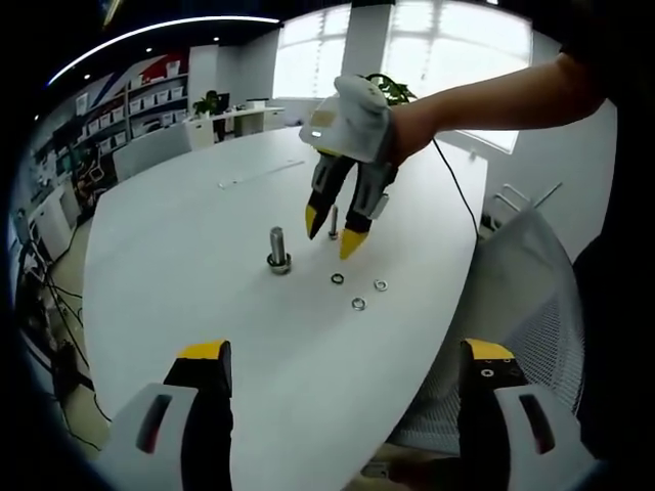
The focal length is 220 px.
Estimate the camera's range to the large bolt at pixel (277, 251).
roughly 28.1 centimetres
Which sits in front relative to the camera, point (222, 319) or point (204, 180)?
point (222, 319)
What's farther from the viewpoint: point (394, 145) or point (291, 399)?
point (394, 145)
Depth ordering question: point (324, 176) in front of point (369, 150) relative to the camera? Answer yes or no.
no
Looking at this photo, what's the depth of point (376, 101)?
roughly 13.6 centimetres
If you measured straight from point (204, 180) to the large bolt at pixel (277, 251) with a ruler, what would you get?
roughly 45.8 centimetres
